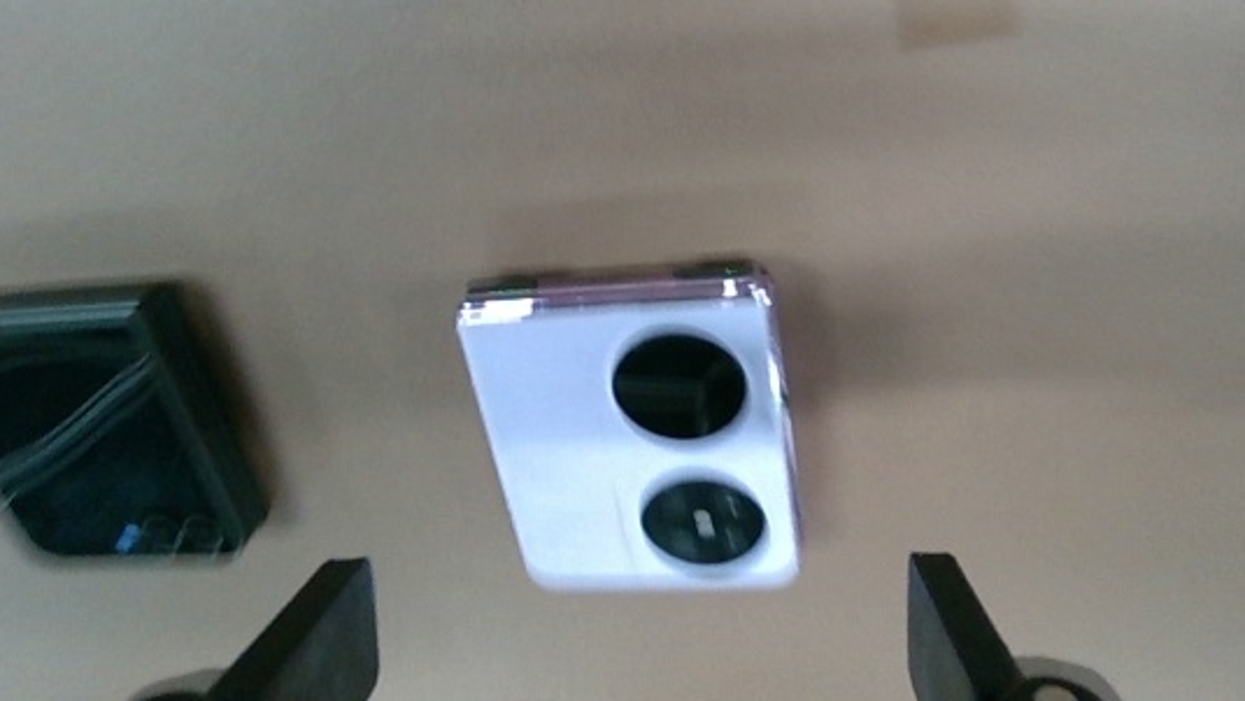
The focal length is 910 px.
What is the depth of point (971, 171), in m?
0.191
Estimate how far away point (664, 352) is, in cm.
20.2
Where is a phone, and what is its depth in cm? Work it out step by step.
Pixel: (631, 390)
Edge pixels: (489, 441), (791, 419)
Apparent span = sqrt((791 - 489)**2 + (441 - 419)**2) = 303 px
Actual span ~ 7.4 cm
Depth = focal length * actual span / apparent span = 910 * 7.4 / 303 = 22.2 cm
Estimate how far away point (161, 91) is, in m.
0.207
